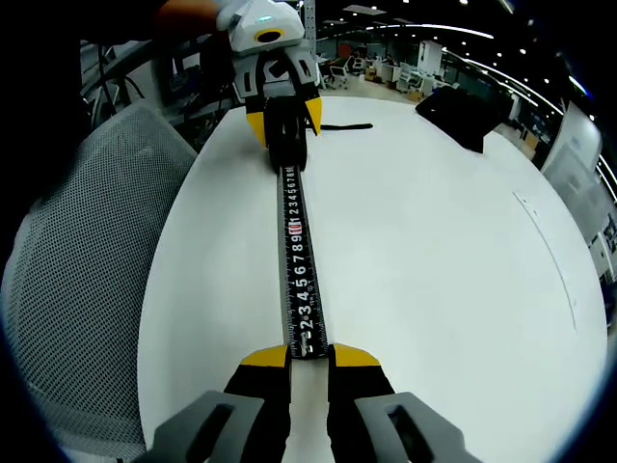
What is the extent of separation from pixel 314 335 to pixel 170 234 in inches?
7.07

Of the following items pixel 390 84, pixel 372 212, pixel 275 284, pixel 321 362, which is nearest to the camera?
pixel 321 362

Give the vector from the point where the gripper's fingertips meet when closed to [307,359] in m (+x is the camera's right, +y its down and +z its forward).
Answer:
(-0.006, 0.010, -0.012)

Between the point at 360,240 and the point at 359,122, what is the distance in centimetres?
28.1

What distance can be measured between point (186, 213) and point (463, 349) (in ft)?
0.977

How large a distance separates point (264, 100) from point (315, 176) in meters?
0.126

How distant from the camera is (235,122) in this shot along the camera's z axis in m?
0.365

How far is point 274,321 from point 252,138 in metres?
0.288

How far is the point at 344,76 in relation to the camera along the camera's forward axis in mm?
3304

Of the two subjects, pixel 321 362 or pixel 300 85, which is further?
pixel 300 85

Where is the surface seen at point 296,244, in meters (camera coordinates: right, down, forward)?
(-0.011, 0.000, 0.163)

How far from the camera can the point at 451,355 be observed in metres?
0.109

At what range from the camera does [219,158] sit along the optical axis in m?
0.261

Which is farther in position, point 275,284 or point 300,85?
point 300,85

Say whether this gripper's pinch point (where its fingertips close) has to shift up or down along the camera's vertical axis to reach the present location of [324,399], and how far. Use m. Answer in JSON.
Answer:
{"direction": "down", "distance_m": 0.037}

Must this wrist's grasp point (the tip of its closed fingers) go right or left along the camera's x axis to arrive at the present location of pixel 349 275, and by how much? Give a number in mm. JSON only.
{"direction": "right", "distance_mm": 26}

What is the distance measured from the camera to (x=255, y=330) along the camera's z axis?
0.131 metres

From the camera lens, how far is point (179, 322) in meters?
0.132

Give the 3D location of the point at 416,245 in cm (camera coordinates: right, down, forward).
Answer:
(9.5, 0.1, 16.4)

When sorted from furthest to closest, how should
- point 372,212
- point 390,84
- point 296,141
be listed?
point 390,84 > point 296,141 > point 372,212

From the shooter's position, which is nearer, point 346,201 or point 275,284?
point 275,284

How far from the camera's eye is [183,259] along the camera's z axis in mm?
165

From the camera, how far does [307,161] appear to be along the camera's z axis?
0.242 m

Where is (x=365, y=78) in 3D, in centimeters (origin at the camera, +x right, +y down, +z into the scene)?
(126.3, -376.1, 337.5)

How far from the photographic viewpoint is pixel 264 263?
16.0cm

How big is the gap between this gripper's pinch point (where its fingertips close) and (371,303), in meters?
0.047
